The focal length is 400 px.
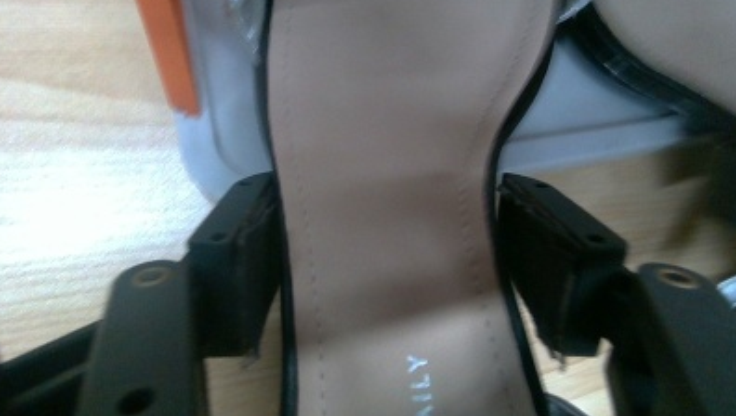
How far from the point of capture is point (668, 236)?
150mm

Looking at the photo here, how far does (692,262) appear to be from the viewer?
0.495 feet

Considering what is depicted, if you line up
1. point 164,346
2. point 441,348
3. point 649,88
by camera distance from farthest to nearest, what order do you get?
point 649,88 > point 441,348 > point 164,346

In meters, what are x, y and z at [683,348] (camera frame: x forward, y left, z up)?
(0.055, -0.043, -0.019)

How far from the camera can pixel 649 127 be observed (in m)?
0.143

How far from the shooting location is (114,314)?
61 millimetres

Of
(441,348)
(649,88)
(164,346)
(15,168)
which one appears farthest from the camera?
(649,88)

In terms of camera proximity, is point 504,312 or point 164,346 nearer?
point 164,346

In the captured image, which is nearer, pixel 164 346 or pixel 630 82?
pixel 164 346

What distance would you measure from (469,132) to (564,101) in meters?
0.066

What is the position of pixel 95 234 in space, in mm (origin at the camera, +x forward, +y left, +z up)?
(108, 74, -7)

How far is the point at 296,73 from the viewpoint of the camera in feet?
0.304

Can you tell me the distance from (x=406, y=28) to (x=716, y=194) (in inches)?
4.58

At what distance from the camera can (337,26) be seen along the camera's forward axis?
9.5 cm

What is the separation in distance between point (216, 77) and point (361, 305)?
76 mm

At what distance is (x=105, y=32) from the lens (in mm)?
117

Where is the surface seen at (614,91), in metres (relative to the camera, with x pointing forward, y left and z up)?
(0.144, -0.088, 0.041)

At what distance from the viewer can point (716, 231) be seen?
0.156 metres

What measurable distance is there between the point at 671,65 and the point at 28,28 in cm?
19.5

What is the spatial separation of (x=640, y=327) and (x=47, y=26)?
16.0cm

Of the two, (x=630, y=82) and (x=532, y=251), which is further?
(x=630, y=82)

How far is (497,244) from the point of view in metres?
0.086
